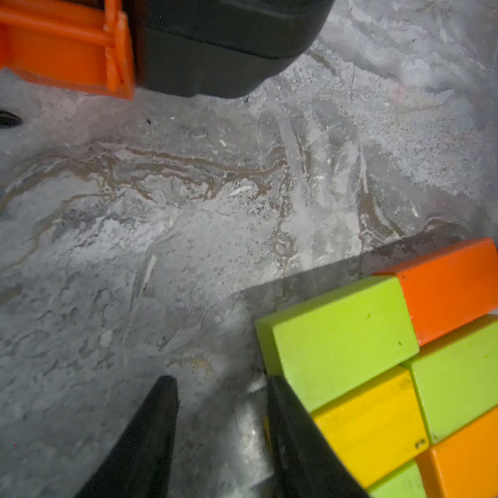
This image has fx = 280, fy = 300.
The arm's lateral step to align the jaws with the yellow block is 5.1 cm right.
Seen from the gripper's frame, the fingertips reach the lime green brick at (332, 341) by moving 3.8 cm right, 1.4 cm up and 0.9 cm forward.
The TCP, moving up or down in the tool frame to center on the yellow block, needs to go 1.0 cm down.
